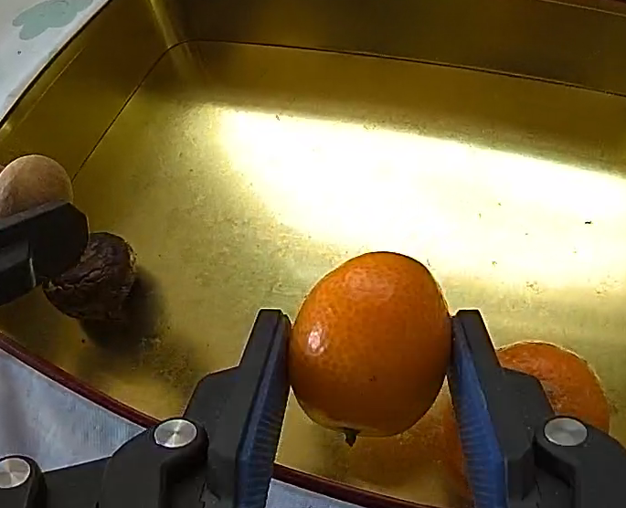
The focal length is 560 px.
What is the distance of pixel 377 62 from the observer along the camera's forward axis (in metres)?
0.232

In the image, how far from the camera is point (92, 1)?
31.5 cm

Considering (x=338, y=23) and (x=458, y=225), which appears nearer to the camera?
(x=458, y=225)

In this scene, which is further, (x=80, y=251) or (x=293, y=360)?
(x=80, y=251)

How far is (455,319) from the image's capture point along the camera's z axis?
115 millimetres

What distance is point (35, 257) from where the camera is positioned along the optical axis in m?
0.131

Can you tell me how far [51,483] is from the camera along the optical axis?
0.078 metres

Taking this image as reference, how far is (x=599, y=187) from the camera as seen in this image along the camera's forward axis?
0.183 m

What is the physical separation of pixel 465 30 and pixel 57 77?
0.538 feet

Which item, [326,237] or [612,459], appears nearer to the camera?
[612,459]

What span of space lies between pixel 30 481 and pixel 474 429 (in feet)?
0.241

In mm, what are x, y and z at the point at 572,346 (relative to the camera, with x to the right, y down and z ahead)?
(78, 30, 157)

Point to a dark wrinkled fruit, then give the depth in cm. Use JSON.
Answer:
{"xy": [96, 276], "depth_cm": 17.4}

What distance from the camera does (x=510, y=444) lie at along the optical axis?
0.077m

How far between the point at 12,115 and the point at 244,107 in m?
0.098

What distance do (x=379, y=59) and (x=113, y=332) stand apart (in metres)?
0.155

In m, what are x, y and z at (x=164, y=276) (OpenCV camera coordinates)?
(-0.053, 0.009, 0.197)

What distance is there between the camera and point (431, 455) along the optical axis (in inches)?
5.88
